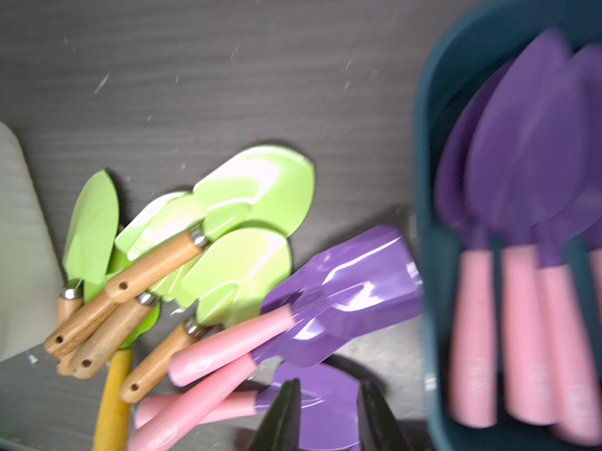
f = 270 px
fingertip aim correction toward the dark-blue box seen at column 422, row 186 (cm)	right: 4.4, then up: 5.0
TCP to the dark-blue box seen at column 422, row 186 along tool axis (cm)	7.3
